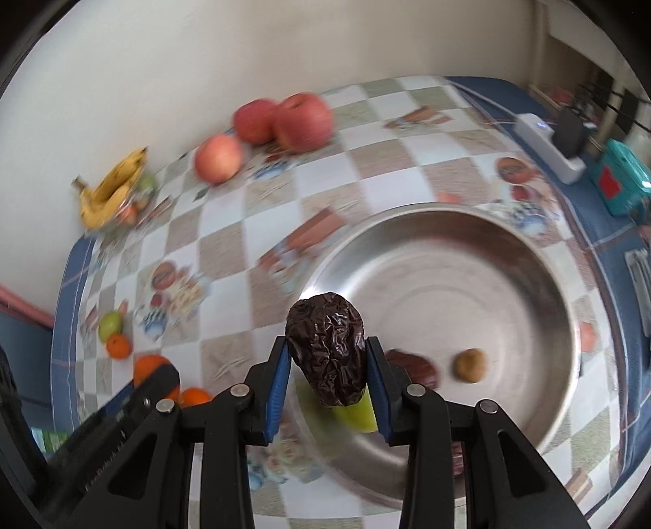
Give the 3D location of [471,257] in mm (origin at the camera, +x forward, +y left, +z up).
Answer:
(185, -124, 19)

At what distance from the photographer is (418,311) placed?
7.32 inches

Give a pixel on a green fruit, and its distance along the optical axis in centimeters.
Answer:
(358,413), 14.0 centimeters

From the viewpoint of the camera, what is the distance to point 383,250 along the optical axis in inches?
7.84

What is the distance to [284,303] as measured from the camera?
217mm

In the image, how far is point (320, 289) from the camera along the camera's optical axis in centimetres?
18.8

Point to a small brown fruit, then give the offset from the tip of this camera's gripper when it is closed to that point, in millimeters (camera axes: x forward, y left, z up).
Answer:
(470, 365), offset (13, -99, -22)

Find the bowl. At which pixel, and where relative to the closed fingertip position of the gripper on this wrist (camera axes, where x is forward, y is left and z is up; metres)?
[529,261], offset (0.021, -0.163, 0.052)

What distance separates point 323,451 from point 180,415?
0.109 meters

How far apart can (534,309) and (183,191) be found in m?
0.470

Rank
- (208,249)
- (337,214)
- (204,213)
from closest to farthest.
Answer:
1. (337,214)
2. (208,249)
3. (204,213)

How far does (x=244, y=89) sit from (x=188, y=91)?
0.326 feet

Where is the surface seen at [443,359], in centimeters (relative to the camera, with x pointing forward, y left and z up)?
(16.7, -9.0, -6.0)

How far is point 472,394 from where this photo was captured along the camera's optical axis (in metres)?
0.150

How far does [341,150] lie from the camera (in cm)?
26.8

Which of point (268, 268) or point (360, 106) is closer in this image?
point (268, 268)

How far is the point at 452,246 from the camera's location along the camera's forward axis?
0.190 metres

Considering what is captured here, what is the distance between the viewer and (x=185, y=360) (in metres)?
0.222

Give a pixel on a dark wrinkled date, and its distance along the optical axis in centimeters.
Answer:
(326, 348), 10.5 centimeters

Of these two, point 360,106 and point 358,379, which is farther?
point 360,106

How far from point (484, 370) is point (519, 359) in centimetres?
4.6
